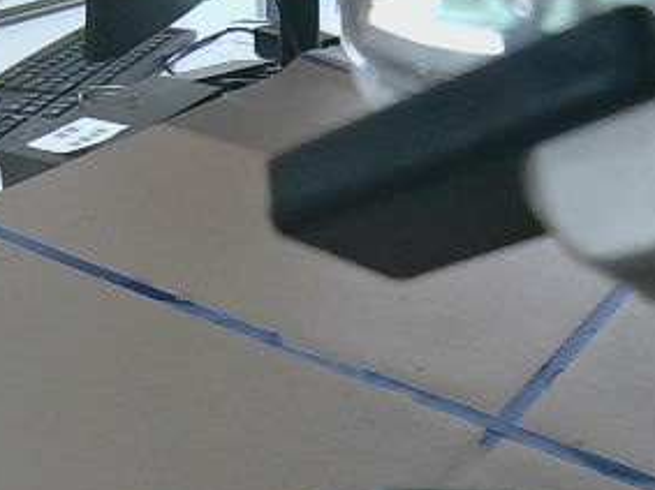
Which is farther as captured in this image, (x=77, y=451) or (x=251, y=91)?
(x=251, y=91)

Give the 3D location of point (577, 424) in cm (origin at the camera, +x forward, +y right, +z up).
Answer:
(51.6, 12.1, -8.7)

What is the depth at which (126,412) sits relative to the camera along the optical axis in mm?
517

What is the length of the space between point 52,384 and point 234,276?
0.144m

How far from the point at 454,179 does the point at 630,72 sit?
21 mm

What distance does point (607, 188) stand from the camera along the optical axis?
80mm

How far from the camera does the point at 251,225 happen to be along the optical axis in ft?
2.316

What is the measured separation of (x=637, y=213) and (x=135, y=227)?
637mm

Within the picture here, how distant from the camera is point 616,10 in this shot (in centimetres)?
8.0

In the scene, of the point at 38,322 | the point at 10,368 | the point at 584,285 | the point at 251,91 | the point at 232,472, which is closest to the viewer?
the point at 232,472

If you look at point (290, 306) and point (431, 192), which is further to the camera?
point (290, 306)

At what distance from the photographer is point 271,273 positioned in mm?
648

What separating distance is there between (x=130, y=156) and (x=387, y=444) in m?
0.384

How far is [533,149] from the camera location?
85 millimetres

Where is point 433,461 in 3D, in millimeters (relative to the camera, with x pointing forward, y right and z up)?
(488, 49, -99)

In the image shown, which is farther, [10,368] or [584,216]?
[10,368]

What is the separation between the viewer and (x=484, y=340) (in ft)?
1.912

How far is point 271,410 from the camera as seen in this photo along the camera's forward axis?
521mm

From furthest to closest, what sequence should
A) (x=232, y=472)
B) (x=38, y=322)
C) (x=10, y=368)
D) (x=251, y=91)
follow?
(x=251, y=91) → (x=38, y=322) → (x=10, y=368) → (x=232, y=472)

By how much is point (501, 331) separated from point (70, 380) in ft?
0.764

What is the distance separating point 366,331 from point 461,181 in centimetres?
49.9

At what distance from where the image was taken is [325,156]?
10.5 centimetres

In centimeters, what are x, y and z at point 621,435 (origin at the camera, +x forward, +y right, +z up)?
(50.9, 14.1, -9.1)
